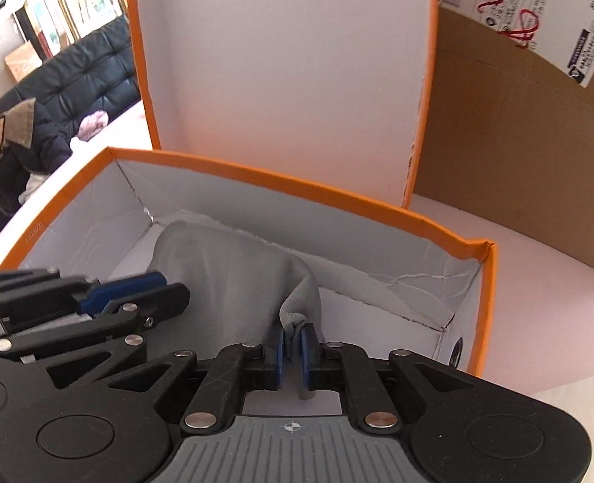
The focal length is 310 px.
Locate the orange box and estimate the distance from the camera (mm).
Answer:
[381,213], 142 mm

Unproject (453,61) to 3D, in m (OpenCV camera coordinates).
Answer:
(0.096, -0.112, 0.146)

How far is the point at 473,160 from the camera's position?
19.1 cm

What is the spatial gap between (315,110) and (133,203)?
0.607 feet

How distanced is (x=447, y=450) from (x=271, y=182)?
13.4cm

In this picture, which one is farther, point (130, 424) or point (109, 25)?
point (109, 25)

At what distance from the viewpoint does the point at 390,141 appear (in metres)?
0.157

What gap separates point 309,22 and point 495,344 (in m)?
0.229

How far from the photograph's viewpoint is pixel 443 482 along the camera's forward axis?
0.035m

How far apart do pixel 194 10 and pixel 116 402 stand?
0.221 meters

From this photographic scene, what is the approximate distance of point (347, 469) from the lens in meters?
0.041

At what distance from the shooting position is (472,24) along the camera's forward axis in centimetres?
12.1

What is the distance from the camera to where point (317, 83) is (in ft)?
0.515

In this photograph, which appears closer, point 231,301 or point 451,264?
point 451,264

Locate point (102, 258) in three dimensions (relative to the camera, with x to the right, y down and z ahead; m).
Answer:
(-0.176, 0.014, 0.238)

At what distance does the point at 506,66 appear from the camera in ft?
0.417

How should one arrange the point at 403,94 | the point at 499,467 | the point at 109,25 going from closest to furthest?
the point at 499,467
the point at 403,94
the point at 109,25

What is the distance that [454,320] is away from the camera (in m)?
0.155
